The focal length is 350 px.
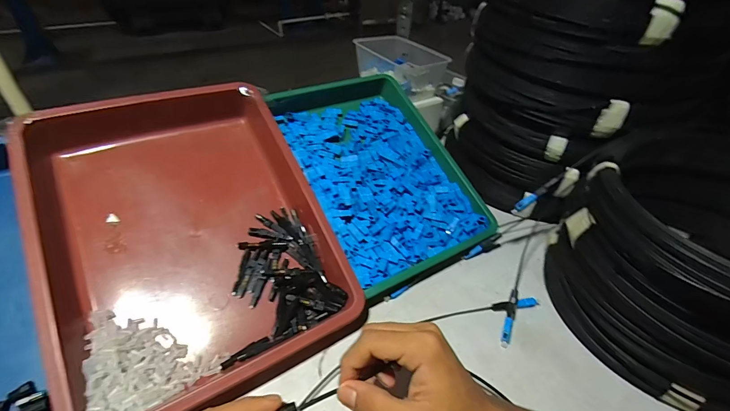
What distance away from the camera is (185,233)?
40.6 cm

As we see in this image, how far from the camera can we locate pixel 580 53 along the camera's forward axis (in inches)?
15.18

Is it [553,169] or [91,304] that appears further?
[553,169]

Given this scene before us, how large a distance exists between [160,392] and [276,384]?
0.10m

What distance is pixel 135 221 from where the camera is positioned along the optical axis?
1.301 feet

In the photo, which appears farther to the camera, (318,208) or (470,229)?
(470,229)

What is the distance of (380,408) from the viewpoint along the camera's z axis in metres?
0.23

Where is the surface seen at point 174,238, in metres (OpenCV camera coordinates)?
(-0.220, 0.038, 0.400)

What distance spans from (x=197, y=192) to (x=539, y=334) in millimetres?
439

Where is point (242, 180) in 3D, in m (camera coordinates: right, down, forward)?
(-0.161, -0.033, 0.456)

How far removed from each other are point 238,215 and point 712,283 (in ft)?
1.46

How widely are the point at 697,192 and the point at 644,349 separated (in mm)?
239

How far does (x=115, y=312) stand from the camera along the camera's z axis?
34.7 centimetres

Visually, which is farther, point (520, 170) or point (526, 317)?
point (520, 170)

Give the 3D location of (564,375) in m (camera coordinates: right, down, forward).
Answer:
(0.204, 0.174, 0.355)

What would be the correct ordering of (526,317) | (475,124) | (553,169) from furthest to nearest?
(475,124) > (553,169) > (526,317)

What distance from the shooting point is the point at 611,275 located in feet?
1.03

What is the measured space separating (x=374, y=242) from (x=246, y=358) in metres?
0.20

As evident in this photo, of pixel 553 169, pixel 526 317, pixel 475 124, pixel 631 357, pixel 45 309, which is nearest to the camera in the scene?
pixel 45 309

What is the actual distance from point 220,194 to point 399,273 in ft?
0.81

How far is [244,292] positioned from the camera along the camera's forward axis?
15.30 inches

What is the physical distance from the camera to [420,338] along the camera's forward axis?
0.24m

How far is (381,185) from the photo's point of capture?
0.49 m
